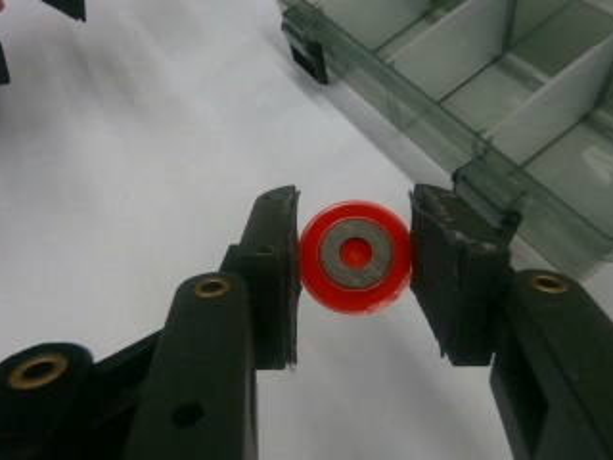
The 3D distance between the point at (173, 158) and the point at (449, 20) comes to 14.7 centimetres.
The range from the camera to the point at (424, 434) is 13.5 centimetres.
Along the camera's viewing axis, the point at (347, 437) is 14.2 centimetres out.
